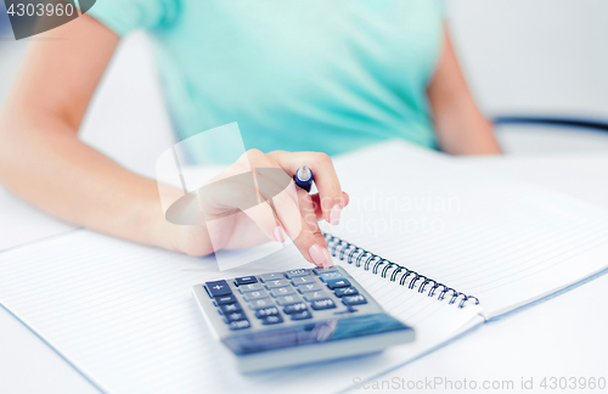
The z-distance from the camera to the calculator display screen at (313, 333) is 344 millimeters.
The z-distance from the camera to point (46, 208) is 528 millimeters.
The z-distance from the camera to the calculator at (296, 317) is 358 millimeters.
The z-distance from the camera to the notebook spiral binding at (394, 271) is 420 millimeters.
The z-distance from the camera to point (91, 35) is 580 millimeters.
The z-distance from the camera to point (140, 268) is 445 millimeters.
